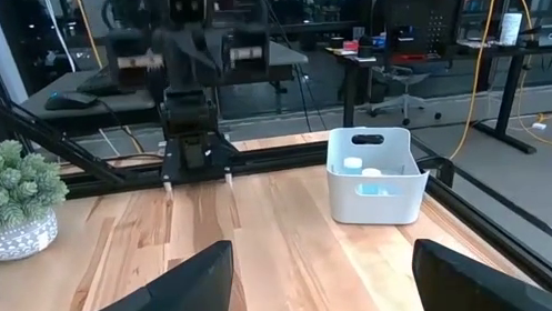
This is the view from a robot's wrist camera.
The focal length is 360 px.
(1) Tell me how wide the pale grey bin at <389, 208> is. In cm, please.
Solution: 13.1
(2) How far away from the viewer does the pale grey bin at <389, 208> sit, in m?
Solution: 0.498
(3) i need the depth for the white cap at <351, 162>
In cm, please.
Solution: 56.0
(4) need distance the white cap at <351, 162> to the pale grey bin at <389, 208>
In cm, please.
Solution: 10.1
